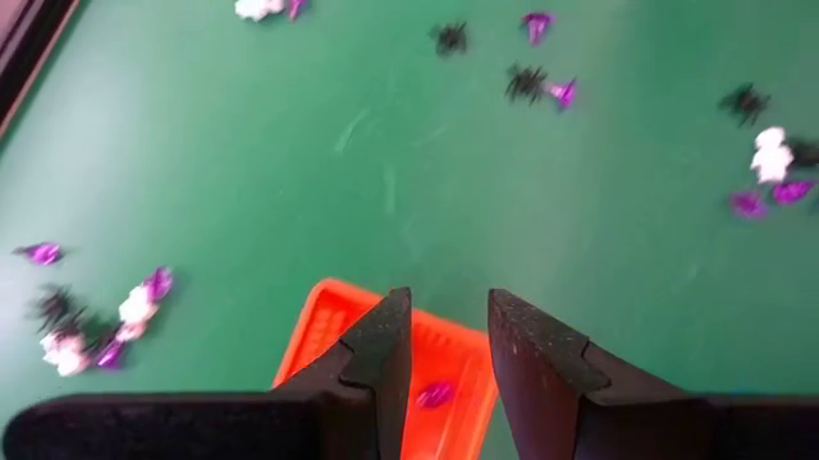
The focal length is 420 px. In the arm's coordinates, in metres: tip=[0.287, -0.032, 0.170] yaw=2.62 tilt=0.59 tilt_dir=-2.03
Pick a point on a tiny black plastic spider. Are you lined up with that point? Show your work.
Tiny black plastic spider: at (746, 102)
Going straight down, the gripper lands at: (442, 320)
Gap right in the picture ≈ 0.221 m
Gap up in the picture ≈ 0.150 m
Picture right, in the arm's axes = (cos(yaw), sin(yaw)) = (cos(2.62), sin(2.62)) = (-0.867, 0.498)
Picture up, in the arm's axes = (-sin(yaw), cos(yaw)) = (-0.498, -0.867)
Move = gap right × picture right + gap up × picture up = 0.221 × (-0.867, 0.498) + 0.150 × (-0.498, -0.867) = (-0.266, -0.020) m
New position = tip + move = (0.287, -0.032) + (-0.266, -0.020) = (0.021, -0.052) m
Distance to move = √((-0.266)² + (-0.020)²) = 0.267 m
Lined up (within 0.02 m)? 0.267 ≥ 0.02, so no
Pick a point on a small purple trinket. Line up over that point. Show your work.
Small purple trinket: at (437, 394)
Going straight down, the gripper lands at: (442, 320)
Gap right in the picture ≈ -0.004 m
Gap up in the picture ≈ -0.046 m
Picture right, in the arm's axes = (cos(yaw), sin(yaw)) = (cos(2.62), sin(2.62)) = (-0.867, 0.498)
Picture up, in the arm's axes = (-sin(yaw), cos(yaw)) = (-0.498, -0.867)
Move = gap right × picture right + gap up × picture up = -0.004 × (-0.867, 0.498) + (-0.046) × (-0.498, -0.867) = (0.026, 0.038) m
New position = tip + move = (0.287, -0.032) + (0.026, 0.038) = (0.313, 0.006) m
Distance to move = √(0.026² + 0.038²) = 0.046 m
Lined up before the move (within 0.02 m)? 0.046 ≥ 0.02, so no
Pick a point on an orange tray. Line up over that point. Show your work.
Orange tray: at (444, 429)
Going straight down, the gripper lands at: (442, 320)
Gap right in the picture ≈ 0.001 m
Gap up in the picture ≈ -0.068 m
Picture right, in the arm's axes = (cos(yaw), sin(yaw)) = (cos(2.62), sin(2.62)) = (-0.867, 0.498)
Picture up, in the arm's axes = (-sin(yaw), cos(yaw)) = (-0.498, -0.867)
Move = gap right × picture right + gap up × picture up = 0.001 × (-0.867, 0.498) + (-0.068) × (-0.498, -0.867) = (0.033, 0.059) m
New position = tip + move = (0.287, -0.032) + (0.033, 0.059) = (0.320, 0.027) m
Distance to move = √(0.033² + 0.059²) = 0.068 m
Lined up before the move (within 0.02 m)? 0.068 ≥ 0.02, so no
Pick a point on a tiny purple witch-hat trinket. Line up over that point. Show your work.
Tiny purple witch-hat trinket: at (532, 21)
Going straight down, the gripper lands at: (442, 320)
Gap right in the picture ≈ 0.076 m
Gap up in the picture ≈ 0.226 m
Picture right, in the arm's axes = (cos(yaw), sin(yaw)) = (cos(2.62), sin(2.62)) = (-0.867, 0.498)
Picture up, in the arm's axes = (-sin(yaw), cos(yaw)) = (-0.498, -0.867)
Move = gap right × picture right + gap up × picture up = 0.076 × (-0.867, 0.498) + 0.226 × (-0.498, -0.867) = (-0.178, -0.158) m
New position = tip + move = (0.287, -0.032) + (-0.178, -0.158) = (0.109, -0.190) m
Distance to move = √((-0.178)² + (-0.158)²) = 0.238 m
Lined up before the move (within 0.02 m)? 0.238 ≥ 0.02, so no
